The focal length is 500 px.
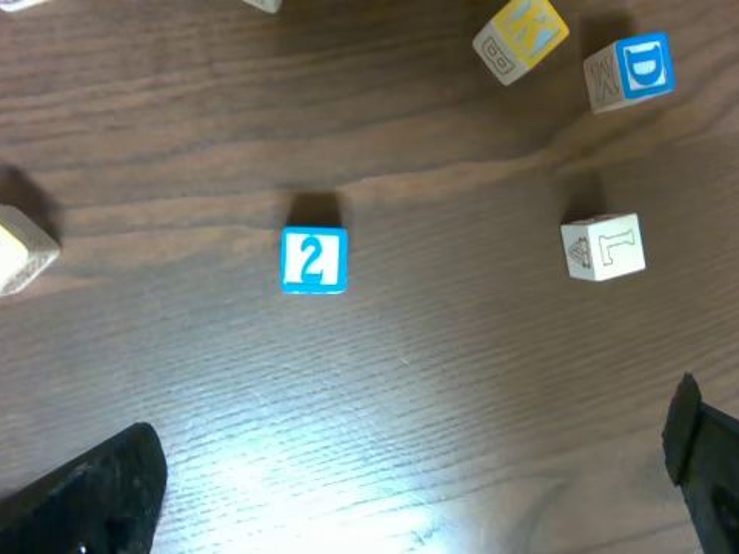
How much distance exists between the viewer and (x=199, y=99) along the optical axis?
0.811ft

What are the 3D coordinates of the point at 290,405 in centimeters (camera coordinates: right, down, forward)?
(-4.1, 6.8, 26.7)

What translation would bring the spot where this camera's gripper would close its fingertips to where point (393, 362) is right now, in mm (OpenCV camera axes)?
(7, 12, 177)

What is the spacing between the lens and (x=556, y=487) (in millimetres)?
292

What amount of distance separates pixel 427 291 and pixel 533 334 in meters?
0.07

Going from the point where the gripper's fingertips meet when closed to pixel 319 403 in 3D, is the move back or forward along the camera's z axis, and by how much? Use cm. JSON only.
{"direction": "forward", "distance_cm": 17.4}

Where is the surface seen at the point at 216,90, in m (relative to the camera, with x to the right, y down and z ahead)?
(-0.074, -0.091, 0.248)

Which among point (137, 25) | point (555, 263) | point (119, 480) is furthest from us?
point (555, 263)

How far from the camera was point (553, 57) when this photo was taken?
268mm

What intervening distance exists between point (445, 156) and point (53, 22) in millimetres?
194

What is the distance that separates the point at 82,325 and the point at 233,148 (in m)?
0.11

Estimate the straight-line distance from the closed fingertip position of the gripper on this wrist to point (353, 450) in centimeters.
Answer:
18.9

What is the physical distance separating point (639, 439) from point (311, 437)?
0.656ft

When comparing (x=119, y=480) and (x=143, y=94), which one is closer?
(x=119, y=480)

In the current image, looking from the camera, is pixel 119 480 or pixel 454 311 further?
pixel 454 311

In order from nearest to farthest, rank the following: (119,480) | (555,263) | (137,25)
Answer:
1. (119,480)
2. (137,25)
3. (555,263)

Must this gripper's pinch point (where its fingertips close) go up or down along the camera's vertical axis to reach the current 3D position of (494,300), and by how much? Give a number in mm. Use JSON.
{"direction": "up", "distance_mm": 21}

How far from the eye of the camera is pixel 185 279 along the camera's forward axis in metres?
0.25

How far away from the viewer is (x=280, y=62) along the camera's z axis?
250mm

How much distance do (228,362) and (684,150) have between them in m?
0.29

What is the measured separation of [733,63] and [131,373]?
0.38 meters

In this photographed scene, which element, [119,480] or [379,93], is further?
[379,93]

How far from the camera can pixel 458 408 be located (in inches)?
10.99

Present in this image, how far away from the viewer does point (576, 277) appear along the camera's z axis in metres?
0.27

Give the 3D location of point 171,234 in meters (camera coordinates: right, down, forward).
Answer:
(-0.096, -0.021, 0.251)

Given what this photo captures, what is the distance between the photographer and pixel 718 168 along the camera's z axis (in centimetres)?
28.7

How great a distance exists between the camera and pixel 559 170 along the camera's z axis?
27.4 cm
